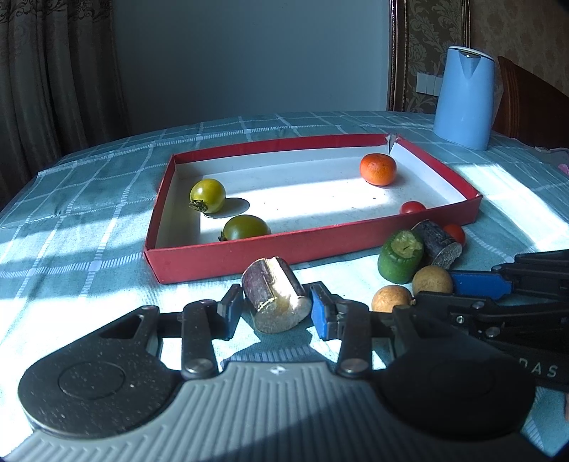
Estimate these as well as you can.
Of pixel x=378, y=136 and pixel x=150, y=153, the shallower in depth is pixel x=378, y=136.
In camera coordinates, pixel x=101, y=136 has a depth of 952mm.
The distance from the camera to pixel x=255, y=180 is 308mm.
Seen from the camera, pixel x=129, y=266 lies at a depth of 195mm.
When pixel x=356, y=100 and pixel x=361, y=170 are compared by camera distance, the farther is pixel x=356, y=100.
